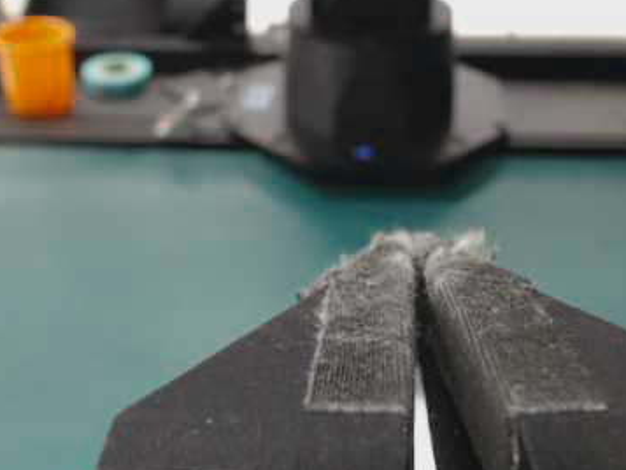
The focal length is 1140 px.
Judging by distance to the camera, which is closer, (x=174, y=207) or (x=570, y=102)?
(x=174, y=207)

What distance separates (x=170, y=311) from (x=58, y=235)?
0.287ft

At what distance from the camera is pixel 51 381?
1.558 ft

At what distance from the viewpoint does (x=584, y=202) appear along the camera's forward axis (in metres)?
0.61

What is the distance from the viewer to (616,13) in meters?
0.76

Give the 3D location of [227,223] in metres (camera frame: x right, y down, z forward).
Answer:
(-0.044, -0.006, 0.584)

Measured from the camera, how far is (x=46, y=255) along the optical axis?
0.56m

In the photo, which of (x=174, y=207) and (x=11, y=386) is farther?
(x=174, y=207)

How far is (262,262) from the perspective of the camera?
1.817 ft

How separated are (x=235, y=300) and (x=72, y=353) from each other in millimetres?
78

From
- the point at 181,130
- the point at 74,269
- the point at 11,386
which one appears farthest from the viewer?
the point at 181,130

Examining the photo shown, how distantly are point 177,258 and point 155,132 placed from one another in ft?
0.39

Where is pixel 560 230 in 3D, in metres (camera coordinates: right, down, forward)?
(0.128, -0.002, 0.586)

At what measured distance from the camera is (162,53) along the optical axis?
27.91 inches

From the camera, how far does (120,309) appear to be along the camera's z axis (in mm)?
519

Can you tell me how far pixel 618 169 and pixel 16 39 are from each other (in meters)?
0.36

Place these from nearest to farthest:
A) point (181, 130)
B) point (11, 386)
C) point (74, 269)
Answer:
point (11, 386)
point (74, 269)
point (181, 130)

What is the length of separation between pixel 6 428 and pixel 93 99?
0.944ft

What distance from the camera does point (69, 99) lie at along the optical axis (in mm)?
679

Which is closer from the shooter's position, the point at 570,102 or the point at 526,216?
the point at 526,216

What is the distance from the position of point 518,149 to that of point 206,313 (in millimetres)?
232

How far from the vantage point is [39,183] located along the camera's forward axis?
0.61m

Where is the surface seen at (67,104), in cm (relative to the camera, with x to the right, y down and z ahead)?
(-14.5, -7.7, 67.9)
